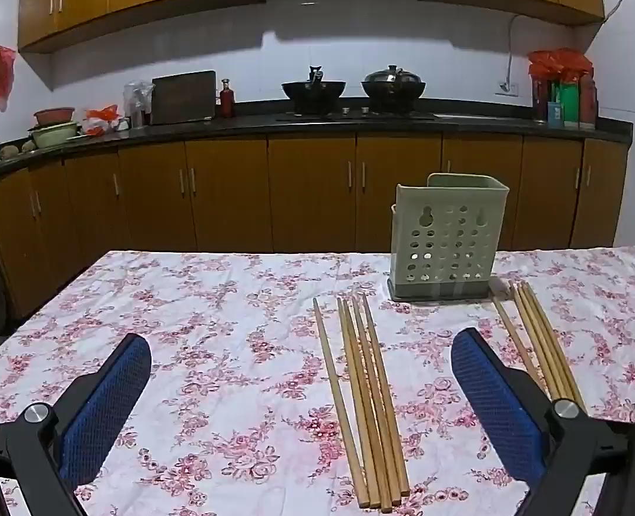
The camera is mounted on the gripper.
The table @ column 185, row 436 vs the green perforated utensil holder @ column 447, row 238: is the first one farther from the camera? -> nope
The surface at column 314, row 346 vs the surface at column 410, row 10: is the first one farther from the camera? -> nope
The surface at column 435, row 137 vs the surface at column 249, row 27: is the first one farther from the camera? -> nope
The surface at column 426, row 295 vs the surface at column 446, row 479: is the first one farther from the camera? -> yep
